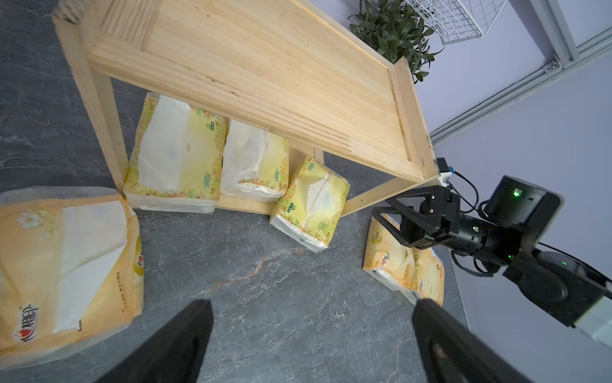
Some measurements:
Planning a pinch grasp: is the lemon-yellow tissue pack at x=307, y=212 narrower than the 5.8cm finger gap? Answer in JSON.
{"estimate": false}
